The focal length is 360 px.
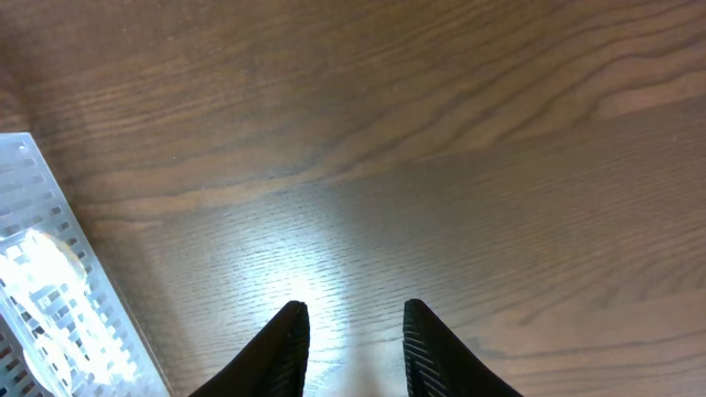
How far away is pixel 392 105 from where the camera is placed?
0.276 m

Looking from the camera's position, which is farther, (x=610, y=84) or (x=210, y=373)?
(x=210, y=373)

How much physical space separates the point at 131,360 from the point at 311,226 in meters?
0.218

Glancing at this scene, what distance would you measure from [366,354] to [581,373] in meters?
0.217

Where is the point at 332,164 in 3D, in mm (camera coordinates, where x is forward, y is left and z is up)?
(290, 14, 26)

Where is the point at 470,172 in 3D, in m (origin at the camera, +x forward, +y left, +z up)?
(0.292, -0.099, 0.020)

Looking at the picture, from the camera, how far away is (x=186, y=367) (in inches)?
13.71

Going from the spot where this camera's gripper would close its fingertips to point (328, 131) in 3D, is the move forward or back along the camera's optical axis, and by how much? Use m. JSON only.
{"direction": "forward", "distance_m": 0.187}

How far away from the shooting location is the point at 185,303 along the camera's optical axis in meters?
0.327

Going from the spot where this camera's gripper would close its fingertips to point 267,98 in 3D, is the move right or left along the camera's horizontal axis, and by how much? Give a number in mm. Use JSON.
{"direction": "left", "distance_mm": 63}

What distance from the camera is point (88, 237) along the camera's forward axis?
12.07 inches

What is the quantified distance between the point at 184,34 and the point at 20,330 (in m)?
0.256

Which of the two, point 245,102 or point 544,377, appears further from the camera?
point 544,377

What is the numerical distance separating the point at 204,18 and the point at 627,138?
0.339 meters

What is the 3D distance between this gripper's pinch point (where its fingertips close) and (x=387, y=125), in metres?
0.209

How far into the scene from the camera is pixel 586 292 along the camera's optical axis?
0.327 m

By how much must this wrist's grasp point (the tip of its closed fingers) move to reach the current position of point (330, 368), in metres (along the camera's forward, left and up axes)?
(0.255, 0.019, -0.134)

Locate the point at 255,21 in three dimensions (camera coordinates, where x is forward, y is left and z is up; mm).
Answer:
(258, 68, 127)

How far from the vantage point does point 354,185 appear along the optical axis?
0.295 meters

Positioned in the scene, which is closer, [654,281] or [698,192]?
[698,192]

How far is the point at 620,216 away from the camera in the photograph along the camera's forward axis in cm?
30.5

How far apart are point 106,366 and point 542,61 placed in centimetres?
45.1

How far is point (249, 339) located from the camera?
1.110 ft

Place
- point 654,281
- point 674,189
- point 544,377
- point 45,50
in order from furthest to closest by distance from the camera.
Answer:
1. point 544,377
2. point 654,281
3. point 674,189
4. point 45,50

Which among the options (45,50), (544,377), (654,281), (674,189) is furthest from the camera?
(544,377)

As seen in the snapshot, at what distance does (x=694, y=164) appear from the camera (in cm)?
29.2

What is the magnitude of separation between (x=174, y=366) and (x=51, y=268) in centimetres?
14.6
